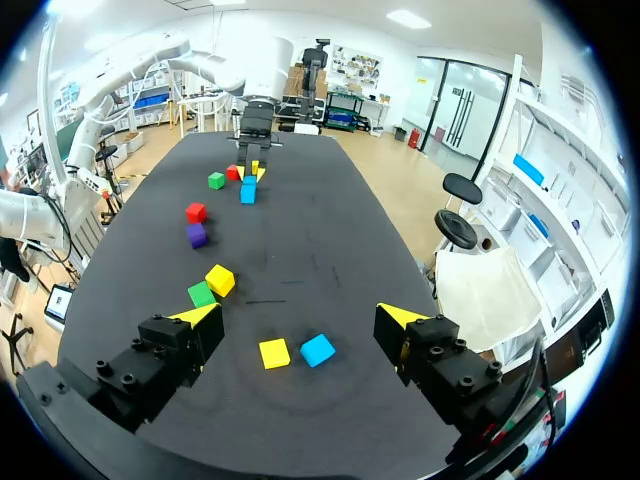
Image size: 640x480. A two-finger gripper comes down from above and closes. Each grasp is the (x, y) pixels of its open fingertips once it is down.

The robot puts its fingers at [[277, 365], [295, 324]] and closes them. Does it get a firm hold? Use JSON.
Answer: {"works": false, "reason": "misses"}

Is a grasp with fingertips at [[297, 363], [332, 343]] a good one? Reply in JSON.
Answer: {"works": true}

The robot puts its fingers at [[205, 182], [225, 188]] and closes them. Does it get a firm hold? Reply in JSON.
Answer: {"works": true}

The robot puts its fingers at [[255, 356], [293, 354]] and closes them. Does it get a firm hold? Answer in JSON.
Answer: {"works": true}

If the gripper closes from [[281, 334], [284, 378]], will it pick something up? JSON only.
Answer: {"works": true}

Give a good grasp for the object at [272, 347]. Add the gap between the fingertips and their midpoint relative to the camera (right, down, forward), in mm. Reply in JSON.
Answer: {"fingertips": [[254, 360], [294, 352]], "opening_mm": 52, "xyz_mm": [-40, 154, 228]}

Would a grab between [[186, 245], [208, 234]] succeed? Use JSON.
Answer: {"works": true}

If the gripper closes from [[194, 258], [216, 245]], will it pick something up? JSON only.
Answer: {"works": false, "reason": "misses"}

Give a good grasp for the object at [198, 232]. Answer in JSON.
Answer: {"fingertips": [[185, 244], [210, 235]]}

